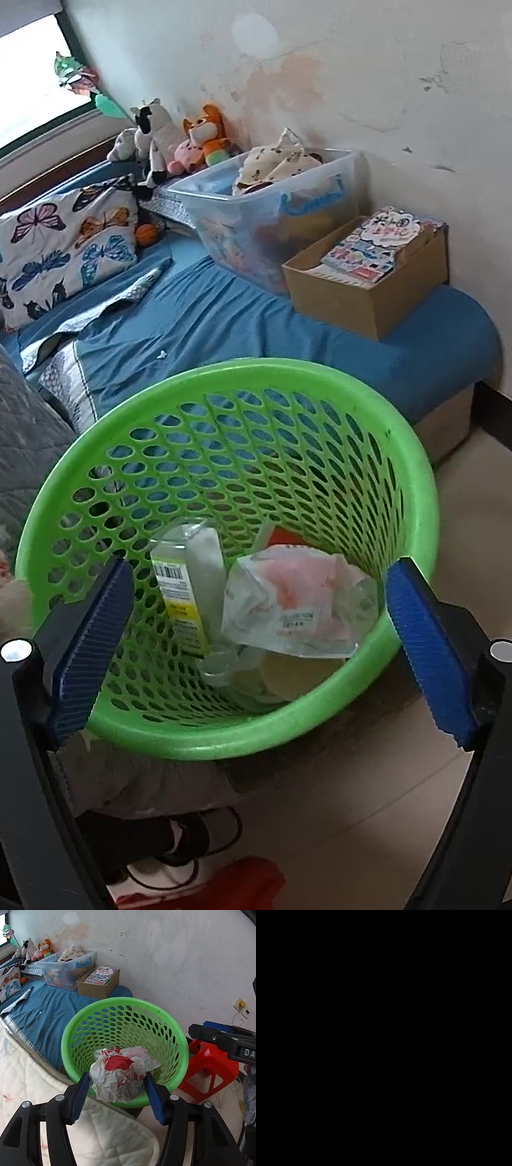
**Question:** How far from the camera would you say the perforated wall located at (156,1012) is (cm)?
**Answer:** 31.9 centimeters

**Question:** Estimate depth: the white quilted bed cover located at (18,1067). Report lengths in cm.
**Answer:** 13.3 centimeters

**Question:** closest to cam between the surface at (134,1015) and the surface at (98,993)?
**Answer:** the surface at (134,1015)

